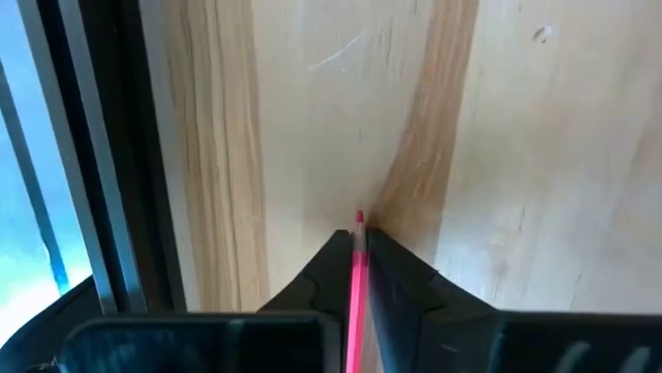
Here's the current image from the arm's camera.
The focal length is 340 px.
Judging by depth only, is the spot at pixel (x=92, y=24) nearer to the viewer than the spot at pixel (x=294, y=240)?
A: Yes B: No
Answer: A
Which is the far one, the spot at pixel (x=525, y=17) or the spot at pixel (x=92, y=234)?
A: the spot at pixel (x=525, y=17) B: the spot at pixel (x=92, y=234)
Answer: B
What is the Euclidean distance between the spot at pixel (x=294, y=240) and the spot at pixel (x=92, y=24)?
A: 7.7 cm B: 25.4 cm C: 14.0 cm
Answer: A
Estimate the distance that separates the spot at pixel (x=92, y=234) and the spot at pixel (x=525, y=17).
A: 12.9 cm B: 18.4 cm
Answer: A
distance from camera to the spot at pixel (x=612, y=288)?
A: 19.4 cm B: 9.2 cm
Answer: B
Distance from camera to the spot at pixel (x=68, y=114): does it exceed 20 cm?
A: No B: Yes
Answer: A
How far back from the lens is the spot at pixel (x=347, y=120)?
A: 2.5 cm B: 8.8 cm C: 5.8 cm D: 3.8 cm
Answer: B
